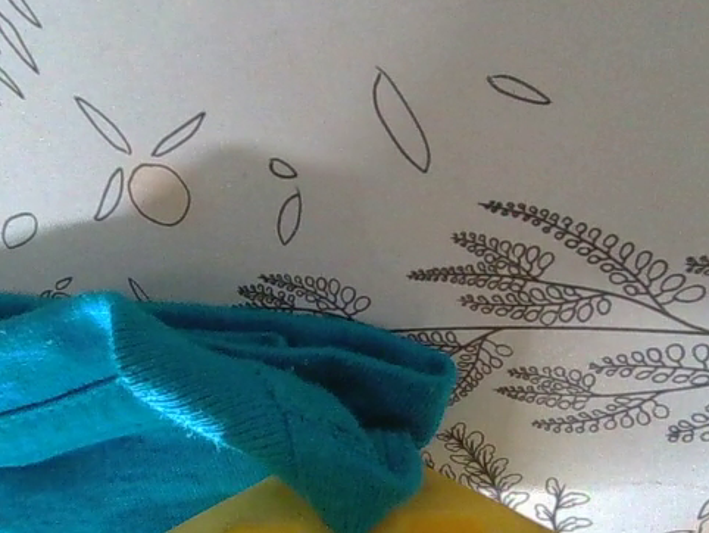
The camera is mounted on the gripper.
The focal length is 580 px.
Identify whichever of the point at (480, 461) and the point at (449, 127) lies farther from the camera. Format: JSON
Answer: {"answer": "point at (480, 461)"}
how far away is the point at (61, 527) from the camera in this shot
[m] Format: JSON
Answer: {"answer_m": 0.094}
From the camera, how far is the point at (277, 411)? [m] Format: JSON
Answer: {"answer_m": 0.074}
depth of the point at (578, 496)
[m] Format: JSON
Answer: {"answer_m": 0.090}
